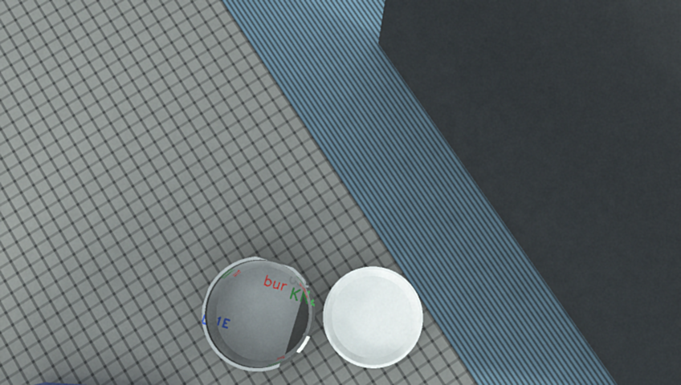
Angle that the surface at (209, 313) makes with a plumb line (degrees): 5°
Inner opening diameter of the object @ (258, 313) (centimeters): 6 centimetres
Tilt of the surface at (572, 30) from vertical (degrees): 0°
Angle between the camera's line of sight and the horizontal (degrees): 80°
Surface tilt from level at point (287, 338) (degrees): 0°
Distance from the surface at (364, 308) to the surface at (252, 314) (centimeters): 7 centimetres
